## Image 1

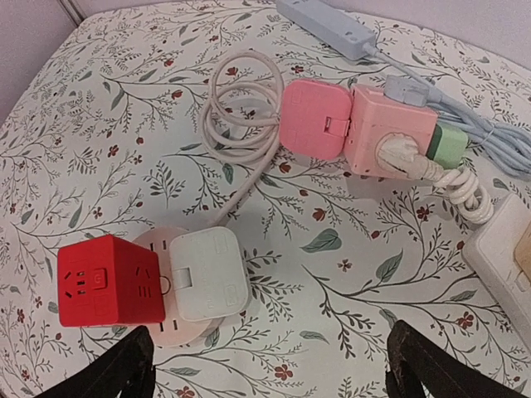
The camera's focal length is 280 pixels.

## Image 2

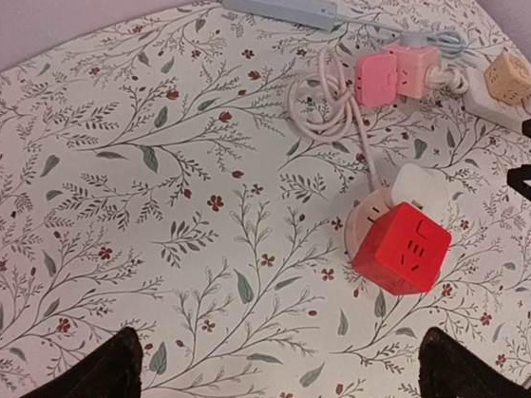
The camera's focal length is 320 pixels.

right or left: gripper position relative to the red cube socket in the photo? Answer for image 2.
left
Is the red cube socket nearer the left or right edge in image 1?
left
